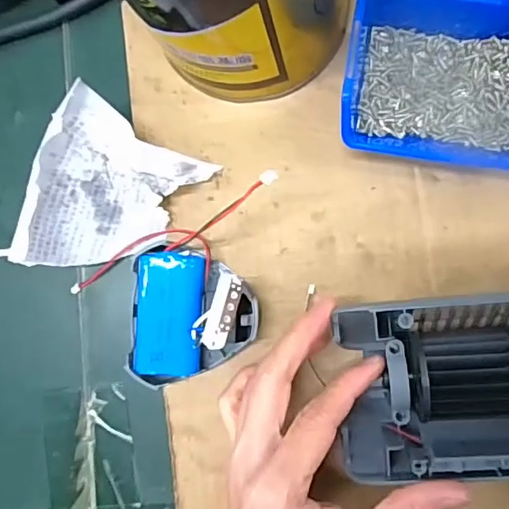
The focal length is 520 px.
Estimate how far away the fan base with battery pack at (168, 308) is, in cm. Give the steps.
Opposite edges: (157, 247), (157, 387)
Physical span ≈ 7.6 cm
Apparent span = 387 - 247 = 140 px
Depth = focal length * physical span / apparent span = 520 * 7.6 / 140 = 28.2 cm
